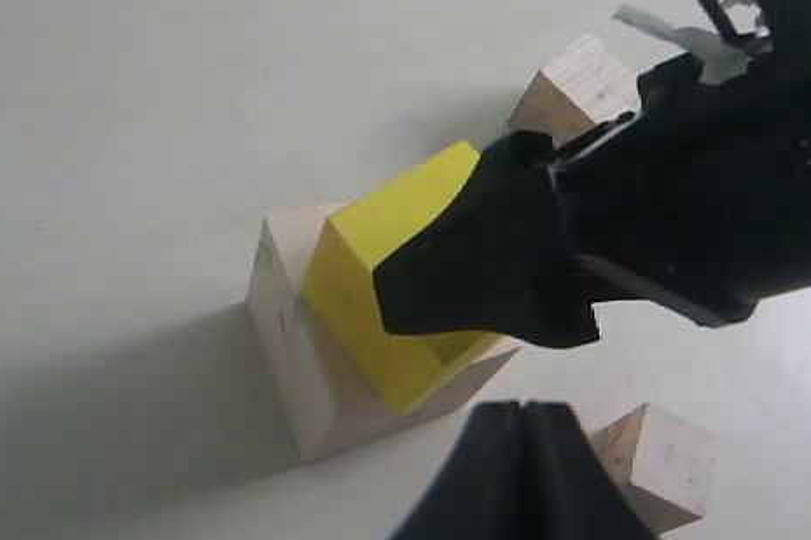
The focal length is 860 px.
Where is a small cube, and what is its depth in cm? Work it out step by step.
Position in the image: (658, 455)
Opposite edges: (630, 413), (702, 514)
Span in the image = √((702 - 630)² + (514 - 413)²) = 124 px
Actual span ≈ 5.3 cm
Depth = focal length · actual span / span in the image = 860 · 5.3 / 124 = 36.8 cm
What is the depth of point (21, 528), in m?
0.321
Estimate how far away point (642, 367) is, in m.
0.449
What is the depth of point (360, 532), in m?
0.361
